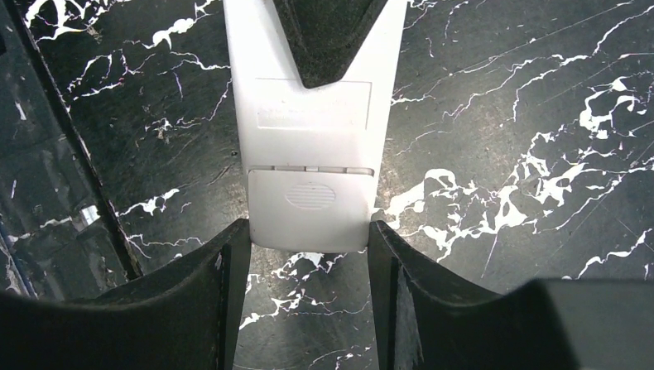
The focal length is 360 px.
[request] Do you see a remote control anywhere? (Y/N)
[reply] Y
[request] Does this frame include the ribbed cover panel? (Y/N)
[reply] Y
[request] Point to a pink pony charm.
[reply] Not found
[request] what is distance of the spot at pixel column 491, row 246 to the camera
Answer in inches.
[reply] 9.5
